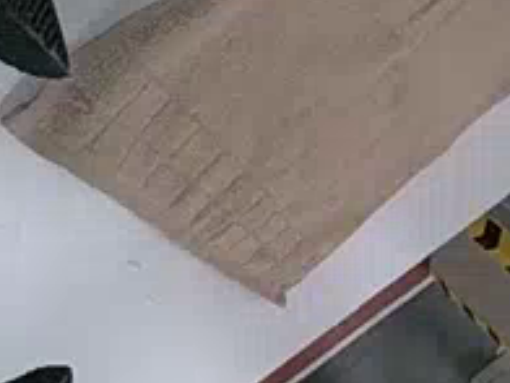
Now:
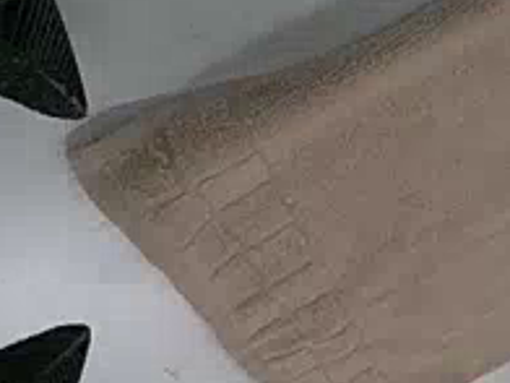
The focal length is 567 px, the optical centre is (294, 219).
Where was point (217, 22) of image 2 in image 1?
out of view
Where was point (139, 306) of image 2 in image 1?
[93, 225]
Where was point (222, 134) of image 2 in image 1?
[128, 72]
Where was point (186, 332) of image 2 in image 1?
[135, 236]
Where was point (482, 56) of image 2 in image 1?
out of view
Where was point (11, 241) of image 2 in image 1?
out of view
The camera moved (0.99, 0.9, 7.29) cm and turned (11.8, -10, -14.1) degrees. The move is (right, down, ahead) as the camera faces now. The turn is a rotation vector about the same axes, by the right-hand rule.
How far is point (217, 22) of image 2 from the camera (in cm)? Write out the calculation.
Same point in image 1: out of view, so can't triangulate
Estimated depth ≈ 21.0 cm
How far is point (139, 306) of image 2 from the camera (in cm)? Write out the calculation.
Same point in image 1: (93, 225)
Lens distortion: small
Corrected for the turn = (93, 225) rotated by (-11.8, 10, 14.1) degrees = (186, 303)
Parallax in x = 186 − 139 = 47 px
Pixels from centre = 186 − 294 = -108 px
Depth = (focal length × move right − pixels from centre × move ahead) / parallax = (567 × 0.99 − (-108) × 7.29) / 47 = (561.33 − (-787.32)) / 47 = 1348.65 / 47 = 28.7 cm
